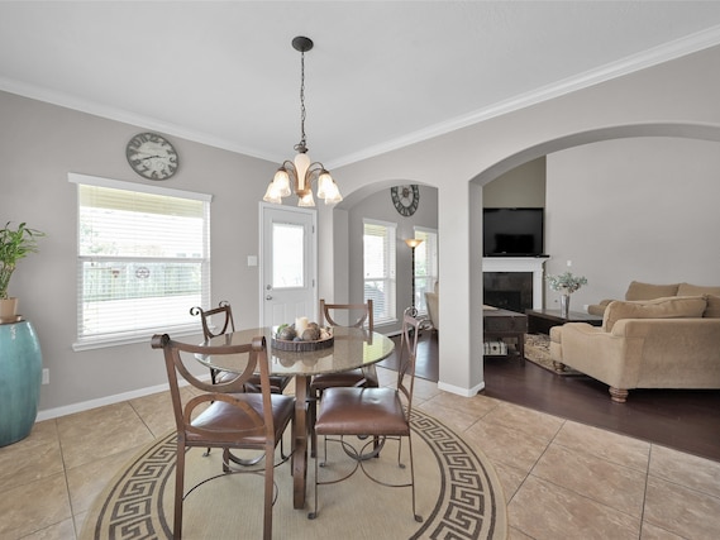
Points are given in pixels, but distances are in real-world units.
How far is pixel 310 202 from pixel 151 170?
6.44ft

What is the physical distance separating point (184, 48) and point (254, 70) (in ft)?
1.48

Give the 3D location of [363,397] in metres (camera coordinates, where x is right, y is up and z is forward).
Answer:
(0.02, -0.72, 1.86)

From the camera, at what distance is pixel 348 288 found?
4.86m

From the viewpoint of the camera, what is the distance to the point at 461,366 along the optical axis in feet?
10.5

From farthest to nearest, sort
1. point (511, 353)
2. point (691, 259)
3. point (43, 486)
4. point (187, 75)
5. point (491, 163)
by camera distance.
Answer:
point (691, 259)
point (511, 353)
point (491, 163)
point (187, 75)
point (43, 486)

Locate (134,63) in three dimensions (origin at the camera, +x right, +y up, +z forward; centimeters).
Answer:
(-155, 142, 219)

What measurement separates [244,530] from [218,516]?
0.58 feet

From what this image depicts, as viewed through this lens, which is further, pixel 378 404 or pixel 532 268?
pixel 532 268

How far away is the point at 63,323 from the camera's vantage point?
2.60 m

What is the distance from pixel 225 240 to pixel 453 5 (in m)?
2.90

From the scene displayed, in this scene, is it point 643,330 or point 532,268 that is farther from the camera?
point 532,268

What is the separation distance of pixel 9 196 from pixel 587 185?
8.58 metres

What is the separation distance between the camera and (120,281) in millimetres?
2914

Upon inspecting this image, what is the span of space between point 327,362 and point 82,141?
113 inches

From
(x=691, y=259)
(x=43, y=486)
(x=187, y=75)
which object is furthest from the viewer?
(x=691, y=259)

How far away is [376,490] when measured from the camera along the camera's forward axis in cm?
182

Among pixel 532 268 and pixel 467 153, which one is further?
pixel 532 268

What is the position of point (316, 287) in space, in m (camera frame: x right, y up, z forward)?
(-0.60, -0.24, 4.51)

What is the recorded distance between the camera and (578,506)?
1.75 metres

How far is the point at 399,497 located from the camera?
1759 mm

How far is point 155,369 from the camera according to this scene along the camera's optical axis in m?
3.11

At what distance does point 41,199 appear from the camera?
2487 millimetres
